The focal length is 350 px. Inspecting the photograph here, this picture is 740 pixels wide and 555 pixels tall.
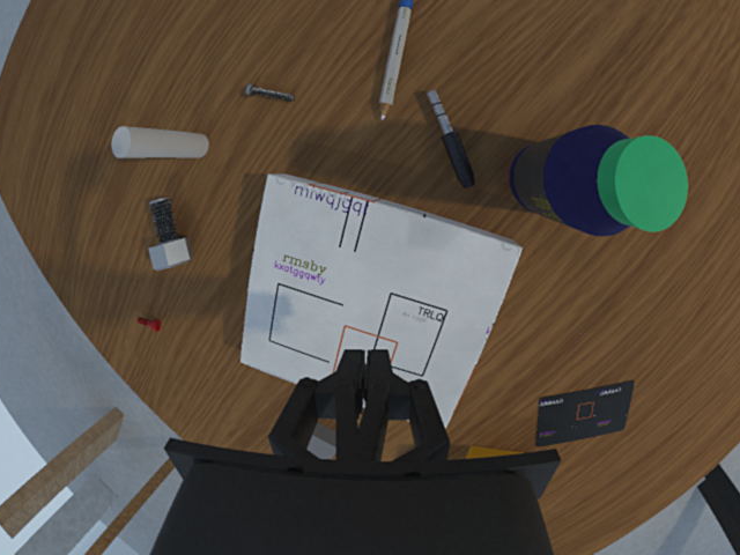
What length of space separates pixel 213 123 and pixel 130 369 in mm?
279

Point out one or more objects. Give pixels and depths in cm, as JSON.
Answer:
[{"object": "bottle", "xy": [601, 180], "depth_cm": 9.2}, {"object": "pencil", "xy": [394, 56], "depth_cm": 18.8}, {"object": "bolt", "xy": [273, 94], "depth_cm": 20.9}, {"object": "cylinder", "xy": [157, 143], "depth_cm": 18.2}, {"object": "block", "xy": [323, 442], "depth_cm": 26.8}, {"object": "plug", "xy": [452, 143], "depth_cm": 19.5}]

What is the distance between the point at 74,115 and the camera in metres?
0.251

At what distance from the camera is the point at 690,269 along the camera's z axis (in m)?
0.189

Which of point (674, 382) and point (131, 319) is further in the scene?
point (131, 319)

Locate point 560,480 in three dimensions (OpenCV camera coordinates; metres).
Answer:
(0.177, 0.191, 0.259)

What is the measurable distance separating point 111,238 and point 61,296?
0.153 meters

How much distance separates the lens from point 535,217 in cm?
20.7

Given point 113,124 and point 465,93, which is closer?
point 465,93

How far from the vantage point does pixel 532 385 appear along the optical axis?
238 mm

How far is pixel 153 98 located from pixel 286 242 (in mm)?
184

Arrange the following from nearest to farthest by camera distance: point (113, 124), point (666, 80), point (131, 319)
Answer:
point (666, 80) < point (113, 124) < point (131, 319)

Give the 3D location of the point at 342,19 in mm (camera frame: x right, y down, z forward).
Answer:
(-20, -174, 193)

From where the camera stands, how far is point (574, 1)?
0.158m

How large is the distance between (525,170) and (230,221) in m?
0.202

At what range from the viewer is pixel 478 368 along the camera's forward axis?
24.2 centimetres

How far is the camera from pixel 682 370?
20.9 centimetres

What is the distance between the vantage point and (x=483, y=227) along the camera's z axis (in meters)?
0.215
